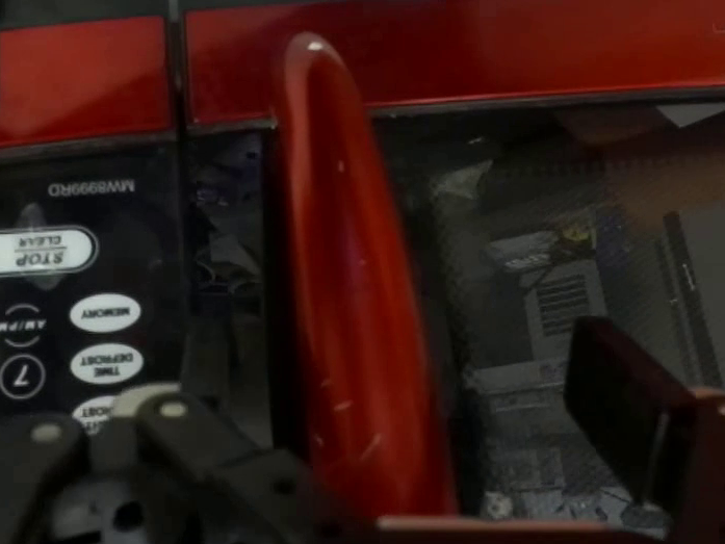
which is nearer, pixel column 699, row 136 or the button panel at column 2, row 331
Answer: button panel at column 2, row 331
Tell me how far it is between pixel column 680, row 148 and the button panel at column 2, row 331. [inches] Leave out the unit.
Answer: 7.5
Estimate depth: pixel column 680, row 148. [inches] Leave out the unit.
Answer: 9.0
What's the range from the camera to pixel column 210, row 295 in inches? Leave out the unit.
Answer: 7.7
